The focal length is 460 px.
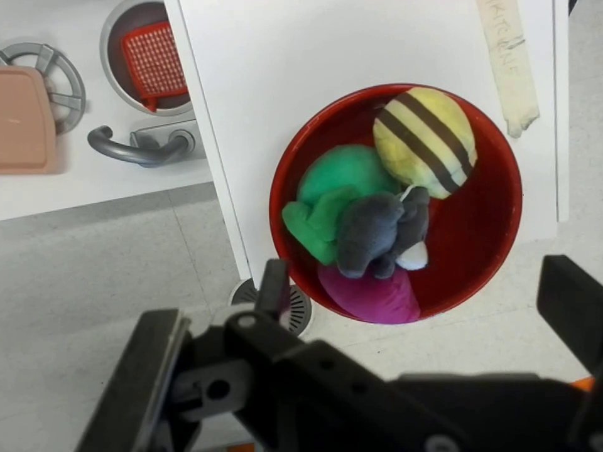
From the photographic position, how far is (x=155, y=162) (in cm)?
58.9

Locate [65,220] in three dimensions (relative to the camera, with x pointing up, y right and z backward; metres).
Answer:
(0.014, -0.625, -1.270)

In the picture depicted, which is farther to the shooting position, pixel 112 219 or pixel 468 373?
pixel 468 373

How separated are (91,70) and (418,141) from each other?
24.16 inches

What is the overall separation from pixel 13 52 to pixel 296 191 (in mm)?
586

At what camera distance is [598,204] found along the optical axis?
3.786 feet

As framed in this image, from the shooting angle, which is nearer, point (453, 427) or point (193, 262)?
point (453, 427)

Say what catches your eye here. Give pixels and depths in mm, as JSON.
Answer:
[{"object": "rounded green plush toy", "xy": [343, 172], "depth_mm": 281}, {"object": "rounded magenta plush toy", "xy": [375, 297], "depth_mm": 282}]

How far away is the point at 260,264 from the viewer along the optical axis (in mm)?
367

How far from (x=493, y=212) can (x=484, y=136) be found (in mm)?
55

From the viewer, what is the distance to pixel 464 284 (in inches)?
12.08

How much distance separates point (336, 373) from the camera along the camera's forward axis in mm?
88

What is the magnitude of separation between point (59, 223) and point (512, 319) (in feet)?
4.17

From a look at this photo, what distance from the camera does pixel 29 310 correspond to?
4.464 ft

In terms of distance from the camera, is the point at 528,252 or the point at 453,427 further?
the point at 528,252

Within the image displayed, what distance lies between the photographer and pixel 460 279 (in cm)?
31.2

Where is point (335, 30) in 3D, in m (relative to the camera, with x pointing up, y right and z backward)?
(0.130, 0.023, -0.304)

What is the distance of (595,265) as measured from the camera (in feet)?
3.98
